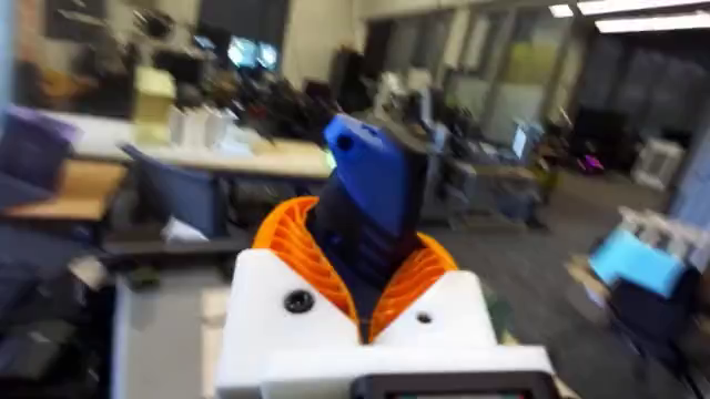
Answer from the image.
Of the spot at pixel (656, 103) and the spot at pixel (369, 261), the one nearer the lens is the spot at pixel (369, 261).
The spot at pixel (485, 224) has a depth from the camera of 15.2 ft.
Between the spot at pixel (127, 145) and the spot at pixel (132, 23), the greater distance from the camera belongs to the spot at pixel (132, 23).
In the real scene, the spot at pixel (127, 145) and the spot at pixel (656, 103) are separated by 20.7 ft, point to point.
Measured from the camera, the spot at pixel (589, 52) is 17.8 ft away.
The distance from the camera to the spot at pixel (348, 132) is 0.5 ft.
